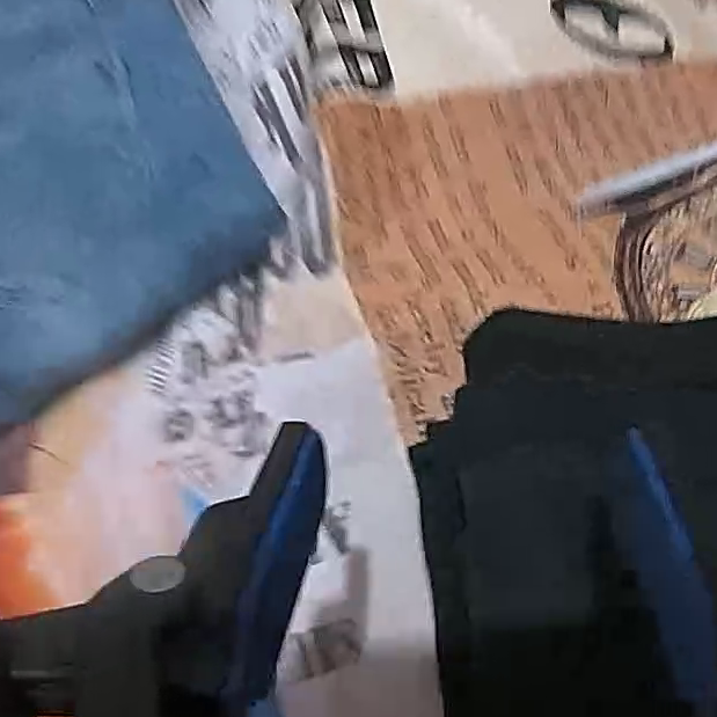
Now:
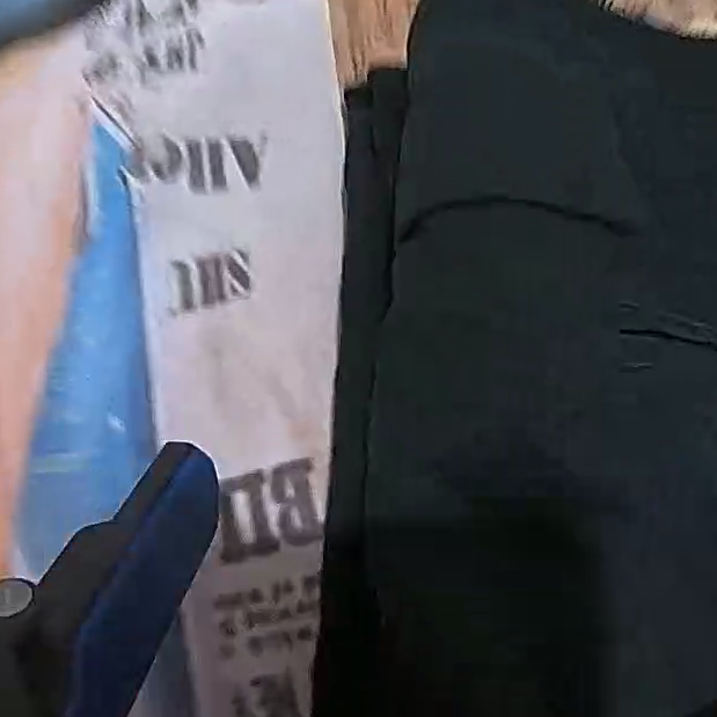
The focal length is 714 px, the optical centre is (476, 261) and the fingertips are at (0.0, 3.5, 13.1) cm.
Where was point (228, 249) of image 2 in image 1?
[335, 620]
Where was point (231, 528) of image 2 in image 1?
out of view
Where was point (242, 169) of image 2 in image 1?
[330, 535]
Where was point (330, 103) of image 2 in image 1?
[398, 458]
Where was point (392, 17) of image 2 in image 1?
[437, 342]
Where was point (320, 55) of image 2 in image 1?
[378, 406]
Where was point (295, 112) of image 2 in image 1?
[369, 474]
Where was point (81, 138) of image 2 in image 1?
[175, 504]
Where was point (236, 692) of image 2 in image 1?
out of view
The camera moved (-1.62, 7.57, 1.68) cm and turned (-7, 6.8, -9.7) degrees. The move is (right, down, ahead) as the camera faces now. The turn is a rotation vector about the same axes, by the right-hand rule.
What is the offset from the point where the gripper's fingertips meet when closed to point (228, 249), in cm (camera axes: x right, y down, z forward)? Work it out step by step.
Match in image 1: (335, 620)
Lens distortion: too large to triangulate
Estimated depth ~ 17.5 cm
Right of the camera ~ -6.3 cm
Down from the camera ~ -0.3 cm
From the fingertips = (right, down, depth) - fingertips = (-6.3, -0.3, 17.5) - (0.0, 3.5, 13.1) = (-6.3, -3.8, 4.4) cm
If I closed now, would that point be between the fingertips? no
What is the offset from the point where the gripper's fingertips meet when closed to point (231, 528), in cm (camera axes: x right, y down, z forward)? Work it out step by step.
Match in image 1: out of view, so can't triangulate
Estimated depth ~ 13.9 cm
Right of the camera ~ -5.3 cm
Down from the camera ~ 5.7 cm
From the fingertips = (right, down, depth) - fingertips = (-5.3, 5.7, 13.9) - (0.0, 3.5, 13.1) = (-5.3, 2.2, 0.8) cm
If I closed now, would that point be between the fingertips? no
